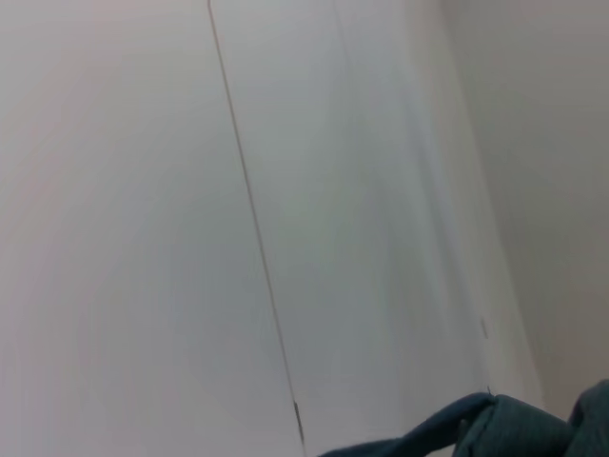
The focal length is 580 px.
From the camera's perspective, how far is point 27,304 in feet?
1.40

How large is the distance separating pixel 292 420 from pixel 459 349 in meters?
0.57

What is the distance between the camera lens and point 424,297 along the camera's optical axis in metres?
1.04

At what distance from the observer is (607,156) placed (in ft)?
4.93

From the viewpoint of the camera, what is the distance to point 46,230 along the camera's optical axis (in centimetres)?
45.4

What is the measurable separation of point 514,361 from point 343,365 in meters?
0.80

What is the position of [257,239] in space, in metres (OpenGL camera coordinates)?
(-0.048, -0.009, -0.675)

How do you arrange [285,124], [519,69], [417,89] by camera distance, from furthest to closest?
[519,69] → [417,89] → [285,124]

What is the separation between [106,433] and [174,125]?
0.31m

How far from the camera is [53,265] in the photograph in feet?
1.48

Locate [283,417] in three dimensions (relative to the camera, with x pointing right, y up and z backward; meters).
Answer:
(-0.016, -0.202, -0.633)

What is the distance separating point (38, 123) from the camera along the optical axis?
1.554ft

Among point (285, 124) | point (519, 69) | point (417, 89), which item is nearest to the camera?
point (285, 124)

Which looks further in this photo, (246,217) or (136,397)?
(246,217)

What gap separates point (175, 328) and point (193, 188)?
152 mm

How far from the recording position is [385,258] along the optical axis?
0.95 meters

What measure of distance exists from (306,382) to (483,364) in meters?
0.66

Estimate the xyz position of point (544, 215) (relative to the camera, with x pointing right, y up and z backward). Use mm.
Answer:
(664, 43, -1575)

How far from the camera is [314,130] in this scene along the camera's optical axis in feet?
2.82

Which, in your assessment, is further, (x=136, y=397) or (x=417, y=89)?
(x=417, y=89)

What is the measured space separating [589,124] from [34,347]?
1.50m

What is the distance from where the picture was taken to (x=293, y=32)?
2.912 feet

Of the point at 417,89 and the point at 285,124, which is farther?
the point at 417,89
